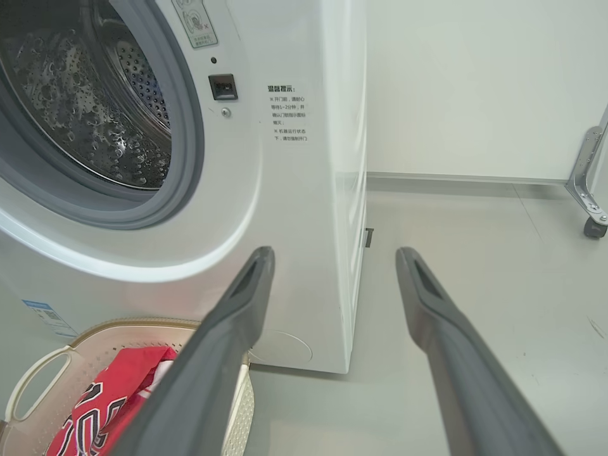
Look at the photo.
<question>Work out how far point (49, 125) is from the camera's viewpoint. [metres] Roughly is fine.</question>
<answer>I'd estimate 0.43 metres.</answer>
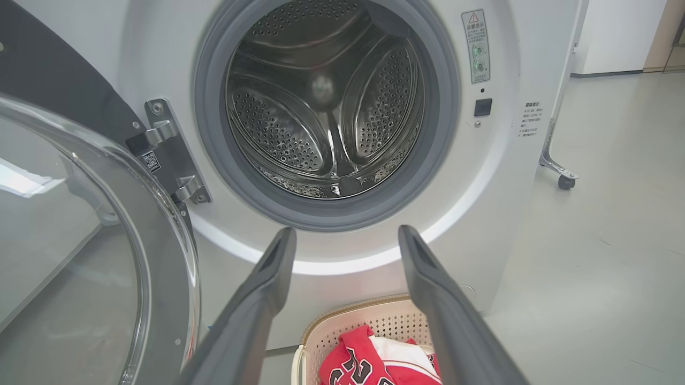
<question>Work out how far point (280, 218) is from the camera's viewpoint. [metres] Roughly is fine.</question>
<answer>I'd estimate 0.38 metres.</answer>
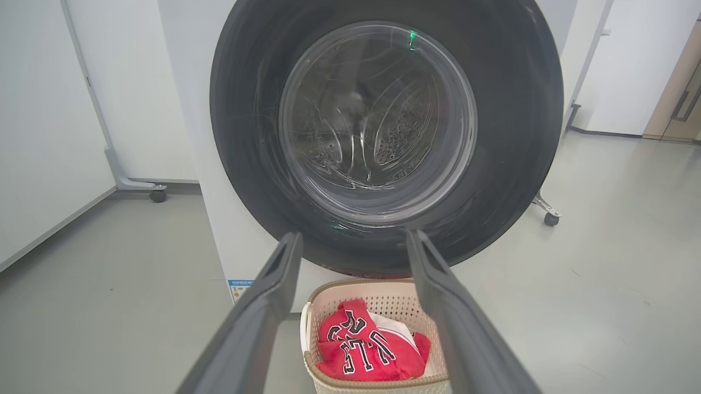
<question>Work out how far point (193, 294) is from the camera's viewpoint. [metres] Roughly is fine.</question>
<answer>I'd estimate 0.66 metres.</answer>
